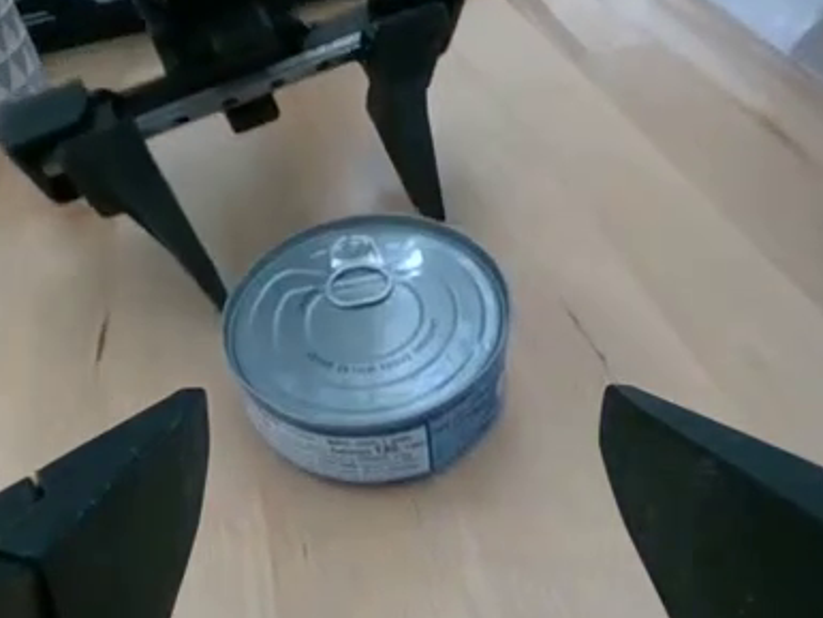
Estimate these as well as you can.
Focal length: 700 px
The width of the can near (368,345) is 7.7 cm.
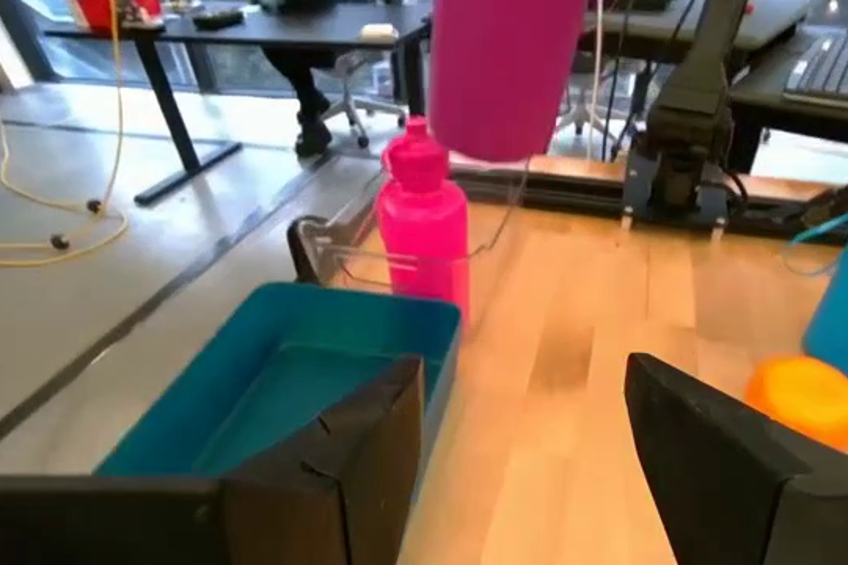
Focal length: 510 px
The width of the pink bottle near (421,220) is 7.1 cm.
